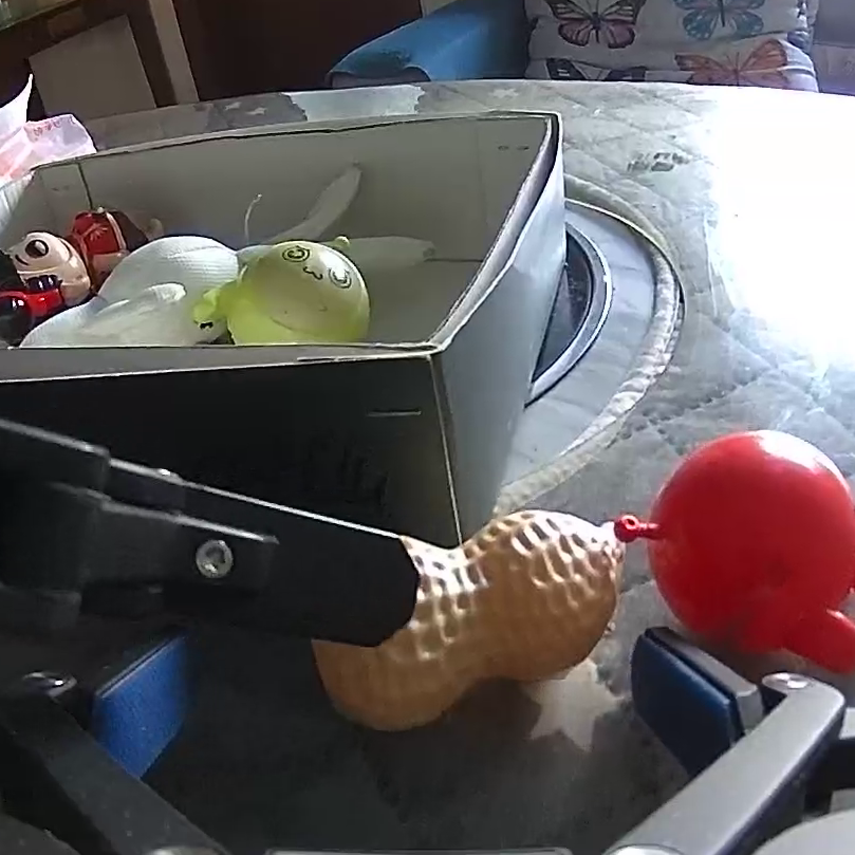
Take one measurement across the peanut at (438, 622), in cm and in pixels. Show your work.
Actual span ≈ 6.8 cm
Endpoints: (317, 666), (625, 555)
Apparent span = √((625 − 317)² + (666 − 555)²) = 327 px
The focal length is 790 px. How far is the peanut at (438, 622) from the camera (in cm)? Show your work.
Depth = focal length × actual span ÷ apparent span = 790 × 6.8 ÷ 327 = 16.4 cm
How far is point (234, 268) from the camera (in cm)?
28.8
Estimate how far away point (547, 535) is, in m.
0.158
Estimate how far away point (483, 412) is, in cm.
19.4
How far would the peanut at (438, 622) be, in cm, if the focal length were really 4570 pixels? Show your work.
Depth = focal length × actual span ÷ apparent span = 4570 × 6.8 ÷ 327 = 95.0 cm
